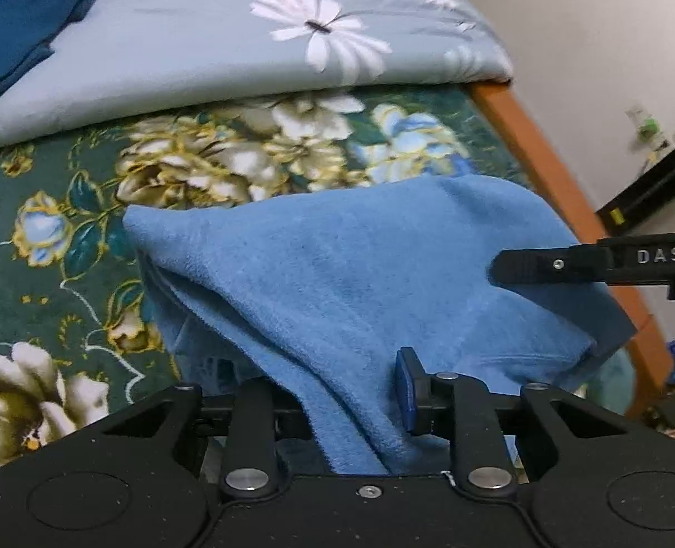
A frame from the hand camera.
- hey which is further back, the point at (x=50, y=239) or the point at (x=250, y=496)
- the point at (x=50, y=239)
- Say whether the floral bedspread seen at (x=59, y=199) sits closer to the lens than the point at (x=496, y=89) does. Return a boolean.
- true
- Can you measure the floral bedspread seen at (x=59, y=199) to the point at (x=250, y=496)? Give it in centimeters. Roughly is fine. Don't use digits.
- forty-three centimetres
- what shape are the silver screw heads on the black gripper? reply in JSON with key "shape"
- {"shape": "round"}
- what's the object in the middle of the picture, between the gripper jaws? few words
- a blue towel or cloth
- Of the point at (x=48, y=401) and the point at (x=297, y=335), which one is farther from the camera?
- the point at (x=48, y=401)
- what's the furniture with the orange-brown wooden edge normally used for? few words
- sleeping or lying on
